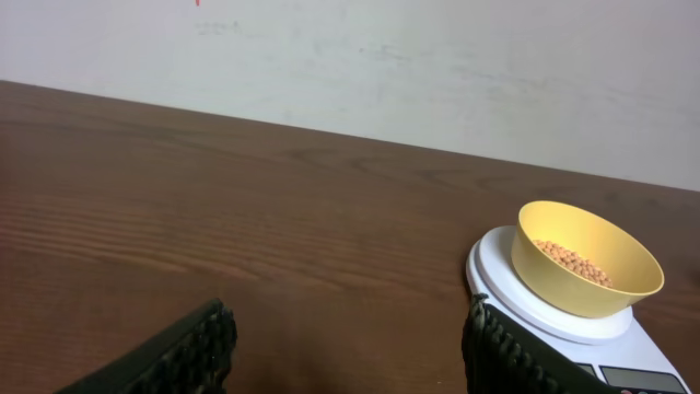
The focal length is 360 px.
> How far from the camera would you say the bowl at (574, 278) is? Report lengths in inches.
10.4 in
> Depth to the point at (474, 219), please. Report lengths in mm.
465 mm
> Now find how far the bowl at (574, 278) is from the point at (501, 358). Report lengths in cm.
23.2 cm
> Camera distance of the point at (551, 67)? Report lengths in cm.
56.6 cm
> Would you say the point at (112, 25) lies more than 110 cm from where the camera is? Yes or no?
no
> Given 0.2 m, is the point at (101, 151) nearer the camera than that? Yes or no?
no
